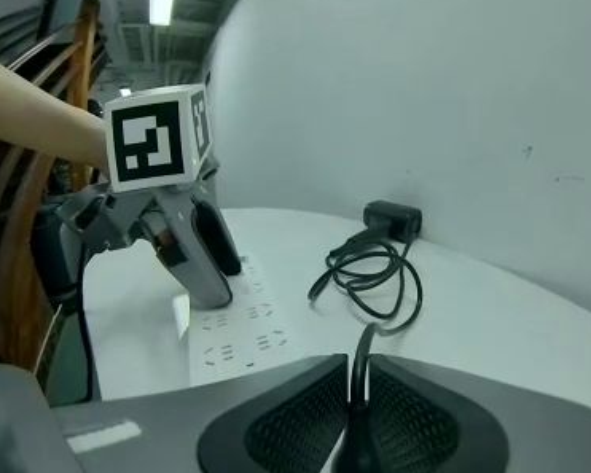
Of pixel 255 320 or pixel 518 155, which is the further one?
pixel 518 155

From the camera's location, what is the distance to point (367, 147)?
0.577 metres

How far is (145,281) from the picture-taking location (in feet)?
1.152

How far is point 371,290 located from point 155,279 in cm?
31.6

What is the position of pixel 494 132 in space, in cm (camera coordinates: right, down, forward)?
(32.4, -18.2, 29.4)

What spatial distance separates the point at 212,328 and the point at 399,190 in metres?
0.470

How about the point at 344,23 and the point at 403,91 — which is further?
the point at 344,23

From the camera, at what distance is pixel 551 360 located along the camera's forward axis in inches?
5.20

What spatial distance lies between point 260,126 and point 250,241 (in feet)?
3.093

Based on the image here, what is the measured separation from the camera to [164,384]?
0.188 meters

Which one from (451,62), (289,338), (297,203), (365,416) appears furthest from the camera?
(297,203)

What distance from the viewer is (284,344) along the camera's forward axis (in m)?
0.187

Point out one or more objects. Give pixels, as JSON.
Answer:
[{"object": "plug", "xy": [360, 459]}]

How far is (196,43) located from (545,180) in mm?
4179

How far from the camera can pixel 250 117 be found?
1.332m

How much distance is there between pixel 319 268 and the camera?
35.7cm

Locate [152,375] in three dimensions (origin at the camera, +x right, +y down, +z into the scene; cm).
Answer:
(-13.7, 12.3, 19.8)

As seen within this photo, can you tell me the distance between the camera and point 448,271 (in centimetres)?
32.9
